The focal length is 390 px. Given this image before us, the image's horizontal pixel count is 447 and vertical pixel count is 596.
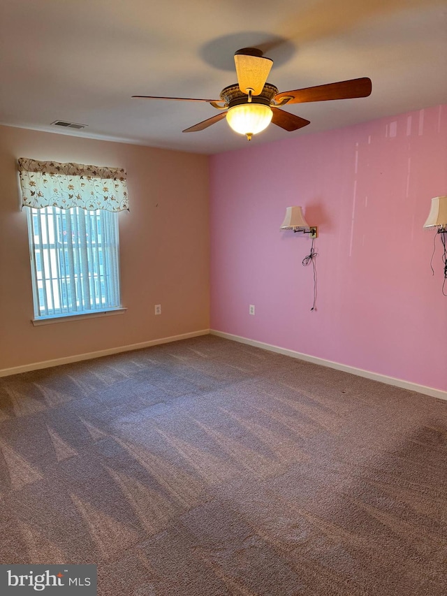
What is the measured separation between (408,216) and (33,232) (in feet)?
11.2

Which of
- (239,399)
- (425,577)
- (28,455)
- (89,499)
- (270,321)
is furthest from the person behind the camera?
(270,321)

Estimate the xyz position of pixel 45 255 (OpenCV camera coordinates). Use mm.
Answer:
(-1740, -417, 3850)

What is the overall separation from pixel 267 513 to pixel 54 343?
2.92 m

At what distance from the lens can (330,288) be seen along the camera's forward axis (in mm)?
3928

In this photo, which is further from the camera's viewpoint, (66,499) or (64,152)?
(64,152)

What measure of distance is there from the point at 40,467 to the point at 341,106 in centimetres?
323

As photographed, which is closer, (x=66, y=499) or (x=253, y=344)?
(x=66, y=499)

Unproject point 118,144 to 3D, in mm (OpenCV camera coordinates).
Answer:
(-1130, -1644, 4227)

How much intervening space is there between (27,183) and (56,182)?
26 centimetres

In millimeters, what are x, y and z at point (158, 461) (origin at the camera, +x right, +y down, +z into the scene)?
(-397, 994, 2391)

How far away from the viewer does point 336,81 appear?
255cm

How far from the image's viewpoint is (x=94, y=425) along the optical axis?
9.28ft

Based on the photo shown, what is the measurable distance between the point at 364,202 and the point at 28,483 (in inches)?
131

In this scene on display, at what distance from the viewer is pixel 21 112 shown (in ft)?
10.4

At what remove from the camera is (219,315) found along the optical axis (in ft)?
17.2

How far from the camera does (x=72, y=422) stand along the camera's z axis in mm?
2881

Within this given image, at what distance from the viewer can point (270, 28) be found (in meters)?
1.87

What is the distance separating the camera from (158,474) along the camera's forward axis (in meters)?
2.27

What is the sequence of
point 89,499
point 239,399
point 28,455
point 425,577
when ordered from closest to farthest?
point 425,577 → point 89,499 → point 28,455 → point 239,399

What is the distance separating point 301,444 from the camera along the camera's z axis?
2.58 meters

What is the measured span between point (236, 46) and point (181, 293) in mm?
3303

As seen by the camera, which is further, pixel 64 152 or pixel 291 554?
pixel 64 152
